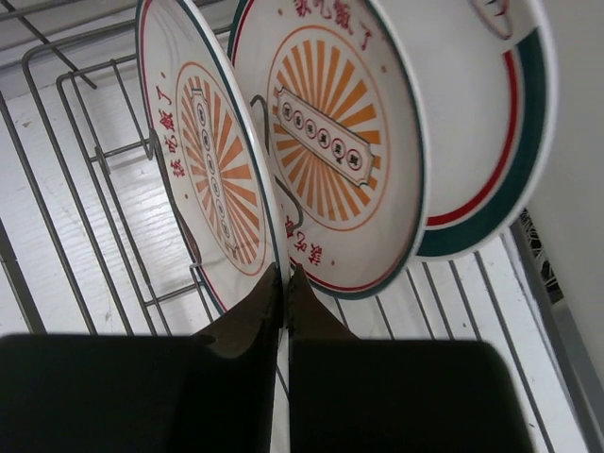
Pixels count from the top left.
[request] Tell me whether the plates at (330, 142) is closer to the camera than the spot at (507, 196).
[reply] No
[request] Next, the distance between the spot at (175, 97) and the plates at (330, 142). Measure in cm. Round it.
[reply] Approximately 8 centimeters
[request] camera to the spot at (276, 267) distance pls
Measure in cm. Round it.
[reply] Approximately 14 centimeters
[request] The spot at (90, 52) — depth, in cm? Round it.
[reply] Approximately 28 centimeters
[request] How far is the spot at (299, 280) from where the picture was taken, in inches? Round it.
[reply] Approximately 5 inches
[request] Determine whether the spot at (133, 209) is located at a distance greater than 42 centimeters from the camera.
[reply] No
